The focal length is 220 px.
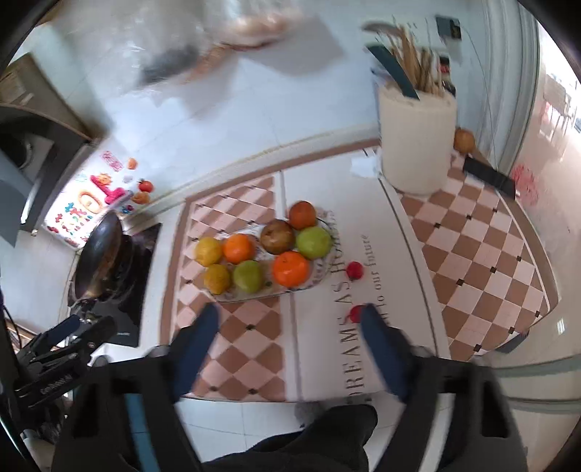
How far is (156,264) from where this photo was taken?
0.558 m

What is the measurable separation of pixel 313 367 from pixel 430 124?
1.417 ft

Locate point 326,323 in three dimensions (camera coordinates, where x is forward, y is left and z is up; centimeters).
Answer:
(34.8, -6.1, -12.5)

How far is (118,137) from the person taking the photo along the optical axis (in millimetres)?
423

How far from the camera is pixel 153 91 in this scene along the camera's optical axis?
0.353 meters

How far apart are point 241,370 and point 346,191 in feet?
1.364

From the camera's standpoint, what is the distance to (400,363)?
0.228 feet

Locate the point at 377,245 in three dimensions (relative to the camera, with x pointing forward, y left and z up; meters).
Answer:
(0.385, -0.161, 0.002)

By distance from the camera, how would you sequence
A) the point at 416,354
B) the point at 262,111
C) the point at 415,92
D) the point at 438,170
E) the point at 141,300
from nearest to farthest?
the point at 416,354
the point at 415,92
the point at 438,170
the point at 262,111
the point at 141,300

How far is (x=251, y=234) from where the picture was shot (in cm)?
46.4

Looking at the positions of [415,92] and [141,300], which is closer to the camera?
[415,92]

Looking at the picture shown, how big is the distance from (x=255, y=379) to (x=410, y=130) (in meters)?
0.493

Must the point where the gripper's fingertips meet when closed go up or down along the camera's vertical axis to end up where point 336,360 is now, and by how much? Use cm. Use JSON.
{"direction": "down", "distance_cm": 14.0}

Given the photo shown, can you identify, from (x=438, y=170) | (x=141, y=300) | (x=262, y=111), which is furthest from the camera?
(x=141, y=300)

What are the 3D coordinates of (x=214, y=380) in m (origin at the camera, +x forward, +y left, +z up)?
(0.350, 0.139, -0.251)

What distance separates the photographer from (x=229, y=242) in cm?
42.4

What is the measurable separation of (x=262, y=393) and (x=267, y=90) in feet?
1.979

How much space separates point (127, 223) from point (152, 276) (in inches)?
13.78

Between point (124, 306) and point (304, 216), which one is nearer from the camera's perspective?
point (304, 216)

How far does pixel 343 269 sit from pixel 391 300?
100mm

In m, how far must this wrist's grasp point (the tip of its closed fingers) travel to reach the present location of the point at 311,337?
0.245

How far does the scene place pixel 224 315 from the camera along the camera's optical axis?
41.4 cm

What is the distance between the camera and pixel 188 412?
1.031 metres

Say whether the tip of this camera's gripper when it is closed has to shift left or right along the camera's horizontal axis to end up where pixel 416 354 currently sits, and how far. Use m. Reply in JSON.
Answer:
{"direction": "right", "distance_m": 0.050}

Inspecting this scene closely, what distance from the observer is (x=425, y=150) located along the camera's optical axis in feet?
1.021

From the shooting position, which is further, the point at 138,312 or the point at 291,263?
the point at 138,312

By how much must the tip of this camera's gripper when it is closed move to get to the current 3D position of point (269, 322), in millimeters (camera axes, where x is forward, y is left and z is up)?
(251, 36, -96)
